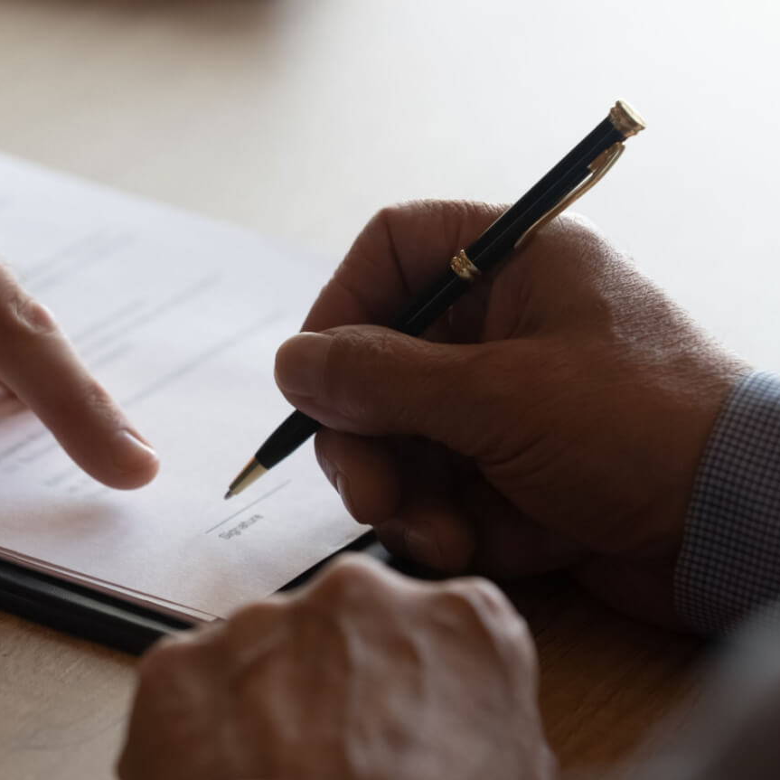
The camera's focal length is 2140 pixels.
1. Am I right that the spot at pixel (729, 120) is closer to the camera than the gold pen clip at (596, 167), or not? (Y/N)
N
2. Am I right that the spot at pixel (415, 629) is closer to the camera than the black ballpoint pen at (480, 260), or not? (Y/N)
Y
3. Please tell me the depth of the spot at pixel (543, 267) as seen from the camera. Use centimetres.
49.4 cm
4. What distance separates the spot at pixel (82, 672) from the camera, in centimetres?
45.5 cm
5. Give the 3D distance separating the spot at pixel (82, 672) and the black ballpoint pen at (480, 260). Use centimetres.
13.5 cm
